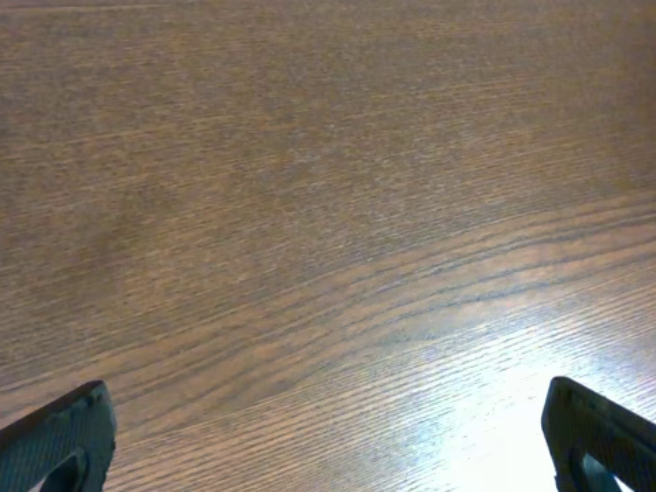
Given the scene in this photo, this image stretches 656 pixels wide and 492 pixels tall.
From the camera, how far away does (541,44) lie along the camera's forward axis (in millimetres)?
246

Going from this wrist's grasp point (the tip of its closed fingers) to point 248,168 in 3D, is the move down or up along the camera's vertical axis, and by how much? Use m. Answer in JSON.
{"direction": "up", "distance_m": 0.067}

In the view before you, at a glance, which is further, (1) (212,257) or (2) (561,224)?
(2) (561,224)

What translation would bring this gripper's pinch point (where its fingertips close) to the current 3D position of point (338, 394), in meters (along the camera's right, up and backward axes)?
(0.004, -0.029, -0.093)

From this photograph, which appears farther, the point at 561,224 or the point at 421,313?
the point at 561,224

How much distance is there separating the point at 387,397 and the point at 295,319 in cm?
5.3

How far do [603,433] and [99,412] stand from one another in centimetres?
9.5

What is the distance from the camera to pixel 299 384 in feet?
0.606

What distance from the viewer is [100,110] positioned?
0.179 metres

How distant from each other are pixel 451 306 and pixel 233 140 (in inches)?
4.92

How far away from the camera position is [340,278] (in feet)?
0.643

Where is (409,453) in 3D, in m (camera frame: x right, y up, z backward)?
(0.036, -0.091, -0.193)

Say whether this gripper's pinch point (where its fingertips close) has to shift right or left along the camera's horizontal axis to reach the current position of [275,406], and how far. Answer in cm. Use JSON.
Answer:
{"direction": "left", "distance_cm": 2.2}

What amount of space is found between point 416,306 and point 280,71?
4.88 inches

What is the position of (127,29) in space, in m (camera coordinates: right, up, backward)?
(-0.084, 0.091, -0.186)

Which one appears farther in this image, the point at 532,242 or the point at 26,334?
the point at 532,242

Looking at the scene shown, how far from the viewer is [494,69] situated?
234 millimetres

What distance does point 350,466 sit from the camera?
186 millimetres

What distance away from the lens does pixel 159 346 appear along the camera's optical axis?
17.3cm

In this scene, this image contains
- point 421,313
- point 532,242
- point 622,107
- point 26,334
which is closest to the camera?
point 26,334

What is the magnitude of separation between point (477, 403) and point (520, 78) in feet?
0.561

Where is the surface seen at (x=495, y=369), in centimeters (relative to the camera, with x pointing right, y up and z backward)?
(8.0, -5.9, -21.0)

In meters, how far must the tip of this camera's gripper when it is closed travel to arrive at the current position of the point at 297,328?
0.094

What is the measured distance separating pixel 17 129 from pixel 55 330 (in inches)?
3.09

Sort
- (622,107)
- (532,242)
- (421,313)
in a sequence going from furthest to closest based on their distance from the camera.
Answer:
(622,107), (532,242), (421,313)

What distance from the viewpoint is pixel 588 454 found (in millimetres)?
79

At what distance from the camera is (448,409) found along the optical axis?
0.201 meters
